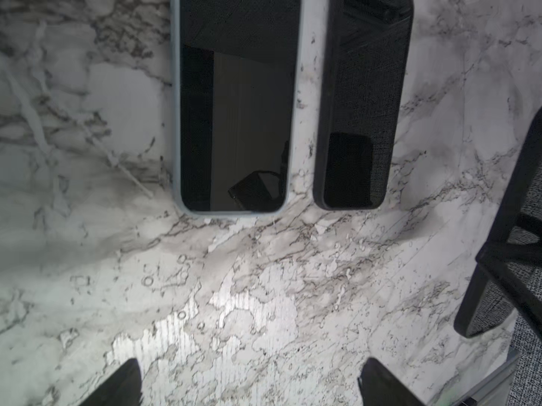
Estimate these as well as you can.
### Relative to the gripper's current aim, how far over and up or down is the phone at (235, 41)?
Just 0.2 inches to the left and 4.4 inches up.

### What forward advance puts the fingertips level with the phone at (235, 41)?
Roughly 3.9 inches.

